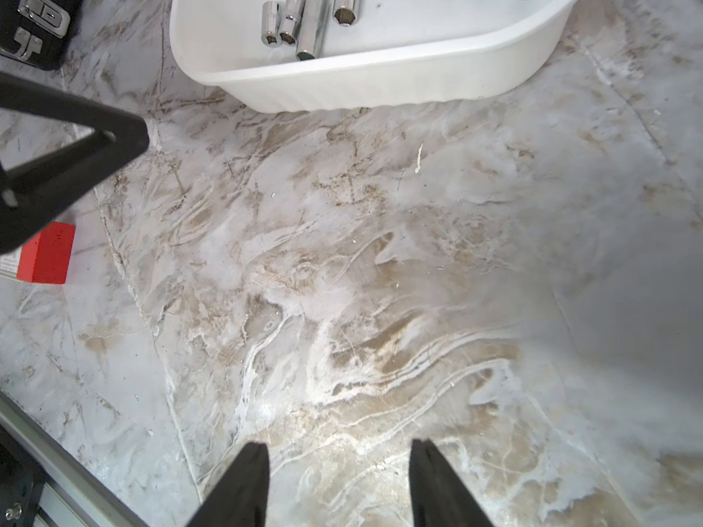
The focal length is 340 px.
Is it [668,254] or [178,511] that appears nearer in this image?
[668,254]

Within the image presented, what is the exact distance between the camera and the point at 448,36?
22.1 cm

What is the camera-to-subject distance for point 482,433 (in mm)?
192

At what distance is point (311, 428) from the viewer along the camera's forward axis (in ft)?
0.751

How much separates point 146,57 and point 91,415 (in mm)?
327

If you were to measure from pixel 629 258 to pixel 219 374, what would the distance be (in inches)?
10.60

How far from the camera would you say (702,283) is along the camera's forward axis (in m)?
0.166

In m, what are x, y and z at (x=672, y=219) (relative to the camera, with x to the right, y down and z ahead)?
(0.157, -0.020, 0.173)

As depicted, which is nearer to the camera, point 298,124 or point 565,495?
point 565,495

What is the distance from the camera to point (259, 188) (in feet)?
0.873

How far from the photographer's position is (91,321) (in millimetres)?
323

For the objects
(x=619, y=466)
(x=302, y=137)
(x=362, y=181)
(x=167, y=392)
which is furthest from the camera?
(x=167, y=392)

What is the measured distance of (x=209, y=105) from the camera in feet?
0.973

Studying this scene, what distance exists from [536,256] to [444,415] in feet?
0.323

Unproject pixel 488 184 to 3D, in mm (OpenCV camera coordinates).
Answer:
(81, -44, 205)

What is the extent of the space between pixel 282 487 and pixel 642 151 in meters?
0.282

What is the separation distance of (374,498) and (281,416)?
3.03 inches

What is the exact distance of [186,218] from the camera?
29.1 centimetres

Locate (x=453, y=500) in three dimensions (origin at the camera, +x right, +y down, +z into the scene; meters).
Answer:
(0.021, 0.045, 0.071)

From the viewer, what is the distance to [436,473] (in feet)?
0.260

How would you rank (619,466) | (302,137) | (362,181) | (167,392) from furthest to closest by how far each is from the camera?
(167,392)
(302,137)
(362,181)
(619,466)

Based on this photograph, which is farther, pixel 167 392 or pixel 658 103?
pixel 167 392

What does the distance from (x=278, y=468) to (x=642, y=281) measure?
23.9 centimetres
